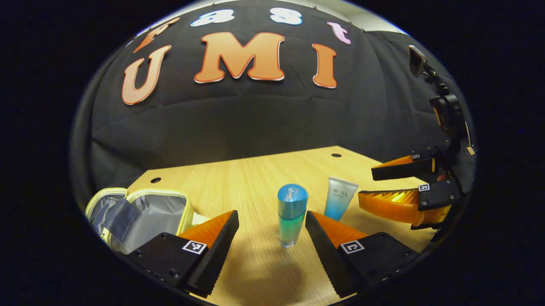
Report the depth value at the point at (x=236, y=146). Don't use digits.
sixty-one centimetres

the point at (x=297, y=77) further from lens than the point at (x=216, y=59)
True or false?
true

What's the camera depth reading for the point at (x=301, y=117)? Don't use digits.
sixty-five centimetres

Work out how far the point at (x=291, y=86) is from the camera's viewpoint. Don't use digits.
fifty-five centimetres

